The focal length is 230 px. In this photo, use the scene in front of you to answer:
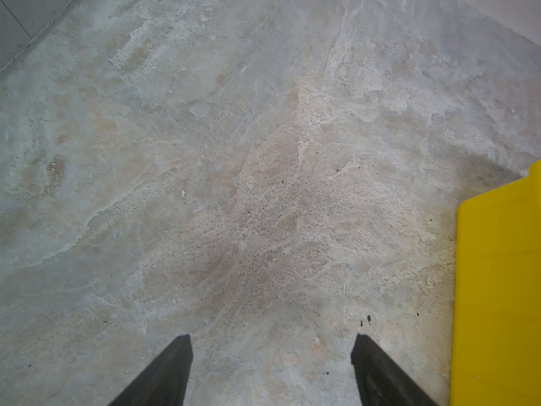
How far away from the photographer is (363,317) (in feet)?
0.593

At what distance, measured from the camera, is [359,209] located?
0.209 metres

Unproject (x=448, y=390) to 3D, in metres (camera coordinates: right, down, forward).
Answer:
(0.146, 0.143, 0.176)

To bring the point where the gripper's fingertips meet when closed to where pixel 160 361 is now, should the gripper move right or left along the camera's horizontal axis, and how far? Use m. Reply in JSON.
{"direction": "left", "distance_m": 0.038}

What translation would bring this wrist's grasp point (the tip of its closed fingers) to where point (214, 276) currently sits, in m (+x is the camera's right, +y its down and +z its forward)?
(-0.044, -0.001, 0.078)

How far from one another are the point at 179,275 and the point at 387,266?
173 mm

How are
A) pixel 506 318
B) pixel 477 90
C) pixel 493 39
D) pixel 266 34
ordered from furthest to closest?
pixel 493 39 → pixel 477 90 → pixel 266 34 → pixel 506 318

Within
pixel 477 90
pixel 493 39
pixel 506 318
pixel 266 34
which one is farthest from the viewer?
pixel 493 39

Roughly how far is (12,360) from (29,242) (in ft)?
0.218

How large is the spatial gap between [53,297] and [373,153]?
0.280 meters

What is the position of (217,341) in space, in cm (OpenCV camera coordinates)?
(-3.7, 9.1, 15.8)

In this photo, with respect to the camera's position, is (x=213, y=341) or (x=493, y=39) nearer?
(x=213, y=341)

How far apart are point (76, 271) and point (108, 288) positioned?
23mm

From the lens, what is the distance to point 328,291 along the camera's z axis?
18.2 centimetres

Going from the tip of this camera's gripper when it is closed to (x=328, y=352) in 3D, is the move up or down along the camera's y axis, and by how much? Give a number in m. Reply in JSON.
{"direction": "down", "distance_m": 0.053}

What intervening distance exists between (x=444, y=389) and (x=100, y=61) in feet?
1.273

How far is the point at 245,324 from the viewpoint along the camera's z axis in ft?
0.540

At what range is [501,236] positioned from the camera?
179 mm

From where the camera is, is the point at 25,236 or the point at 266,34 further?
the point at 266,34

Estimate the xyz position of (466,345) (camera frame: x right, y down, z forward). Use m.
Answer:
(0.158, 0.107, 0.175)

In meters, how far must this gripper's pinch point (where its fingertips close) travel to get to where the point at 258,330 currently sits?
0.081

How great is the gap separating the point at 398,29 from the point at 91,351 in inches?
17.37

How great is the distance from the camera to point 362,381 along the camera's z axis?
81 mm

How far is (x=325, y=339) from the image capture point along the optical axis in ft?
0.561

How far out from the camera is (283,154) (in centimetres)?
21.1

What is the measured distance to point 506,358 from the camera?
14.8cm

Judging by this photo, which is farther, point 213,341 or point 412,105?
point 412,105
